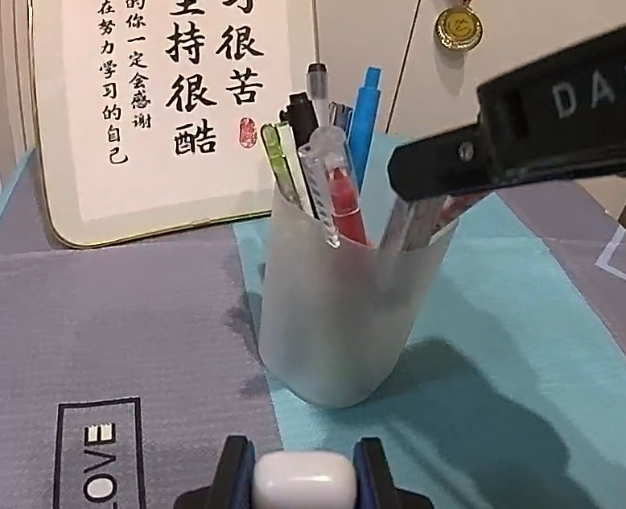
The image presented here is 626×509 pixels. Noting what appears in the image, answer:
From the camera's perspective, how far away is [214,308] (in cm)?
26.3

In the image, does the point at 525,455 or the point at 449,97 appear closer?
the point at 525,455

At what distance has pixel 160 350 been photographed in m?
0.233

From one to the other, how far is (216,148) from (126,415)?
0.179m

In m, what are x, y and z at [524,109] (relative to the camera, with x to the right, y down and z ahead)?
(0.038, -0.027, 0.081)

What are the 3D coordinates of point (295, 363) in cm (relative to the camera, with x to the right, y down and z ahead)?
(-0.8, 4.8, 21.5)

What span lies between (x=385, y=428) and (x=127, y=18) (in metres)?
0.275

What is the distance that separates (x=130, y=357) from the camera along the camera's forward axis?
0.742 feet

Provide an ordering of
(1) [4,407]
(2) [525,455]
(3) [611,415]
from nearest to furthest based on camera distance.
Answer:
1. (1) [4,407]
2. (2) [525,455]
3. (3) [611,415]

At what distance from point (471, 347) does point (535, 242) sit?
6.19 inches

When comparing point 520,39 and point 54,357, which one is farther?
point 520,39

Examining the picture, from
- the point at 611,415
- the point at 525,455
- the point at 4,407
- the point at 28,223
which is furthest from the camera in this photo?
the point at 28,223

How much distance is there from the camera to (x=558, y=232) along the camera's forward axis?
0.408 metres

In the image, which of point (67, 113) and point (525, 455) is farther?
point (67, 113)

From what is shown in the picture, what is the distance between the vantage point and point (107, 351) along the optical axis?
0.739 ft

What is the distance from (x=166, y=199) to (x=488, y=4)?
1.766 feet

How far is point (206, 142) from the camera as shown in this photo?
30.6 centimetres

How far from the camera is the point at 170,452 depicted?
0.189m

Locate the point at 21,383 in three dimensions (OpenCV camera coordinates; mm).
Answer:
(-139, 57, 199)

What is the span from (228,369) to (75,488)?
0.306ft

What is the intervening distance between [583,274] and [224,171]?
0.950 feet

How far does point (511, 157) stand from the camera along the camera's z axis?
0.288 ft

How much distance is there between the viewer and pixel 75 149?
0.874 ft
